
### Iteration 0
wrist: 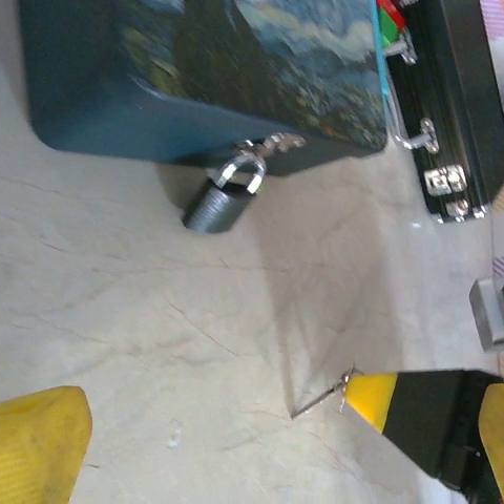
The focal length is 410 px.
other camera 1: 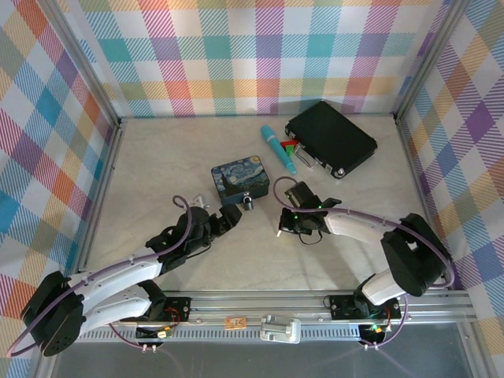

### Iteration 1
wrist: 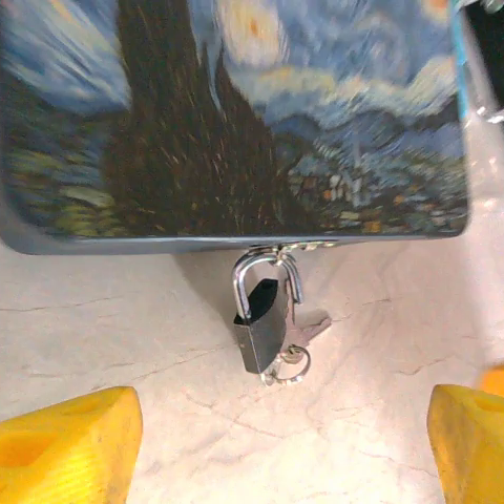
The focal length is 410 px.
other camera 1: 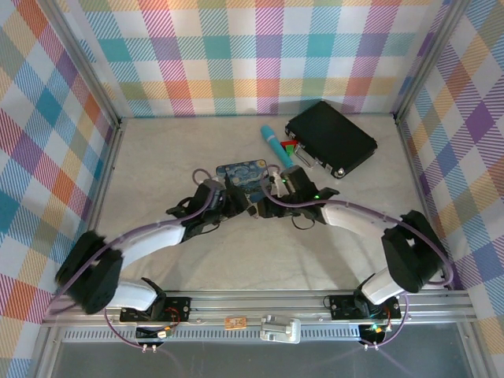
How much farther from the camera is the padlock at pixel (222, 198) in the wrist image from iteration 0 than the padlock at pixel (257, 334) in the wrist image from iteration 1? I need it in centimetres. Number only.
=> 3.6
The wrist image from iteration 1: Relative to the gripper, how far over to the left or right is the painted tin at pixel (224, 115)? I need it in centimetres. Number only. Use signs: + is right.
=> -1.5
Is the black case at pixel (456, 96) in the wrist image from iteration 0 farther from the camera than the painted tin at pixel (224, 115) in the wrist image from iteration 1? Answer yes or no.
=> yes
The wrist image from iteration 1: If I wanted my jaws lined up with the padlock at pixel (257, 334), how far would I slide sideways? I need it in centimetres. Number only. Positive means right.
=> -1.0
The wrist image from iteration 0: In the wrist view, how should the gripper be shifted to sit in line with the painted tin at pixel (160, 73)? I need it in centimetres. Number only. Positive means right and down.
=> (-3.8, -6.7)
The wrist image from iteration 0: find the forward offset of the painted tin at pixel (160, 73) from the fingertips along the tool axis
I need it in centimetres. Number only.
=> 6.9
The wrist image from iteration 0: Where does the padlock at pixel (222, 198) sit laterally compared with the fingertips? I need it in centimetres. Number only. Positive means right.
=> -2.9
